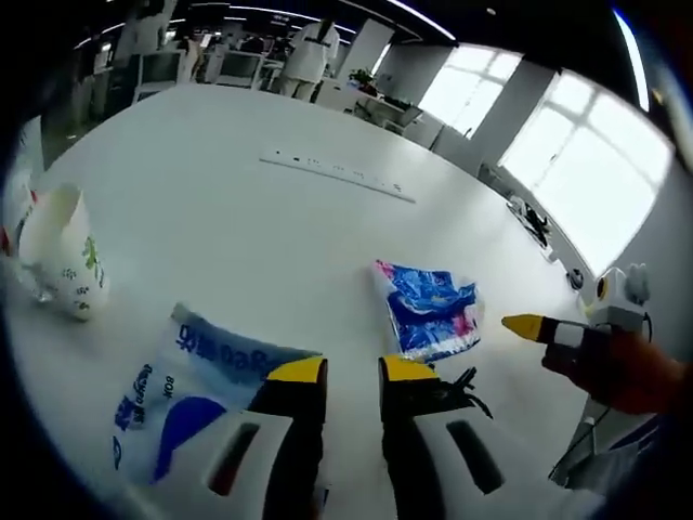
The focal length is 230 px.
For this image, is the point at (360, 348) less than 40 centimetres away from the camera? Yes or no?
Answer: yes
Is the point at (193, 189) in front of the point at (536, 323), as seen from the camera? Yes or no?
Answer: no
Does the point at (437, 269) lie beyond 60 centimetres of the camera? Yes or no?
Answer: no
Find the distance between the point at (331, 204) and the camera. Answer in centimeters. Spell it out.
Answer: twenty-nine centimetres
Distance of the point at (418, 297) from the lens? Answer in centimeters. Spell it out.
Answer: twenty-three centimetres
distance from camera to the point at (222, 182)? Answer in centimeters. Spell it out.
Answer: twenty-three centimetres
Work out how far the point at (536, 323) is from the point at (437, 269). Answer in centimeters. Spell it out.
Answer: fifteen centimetres
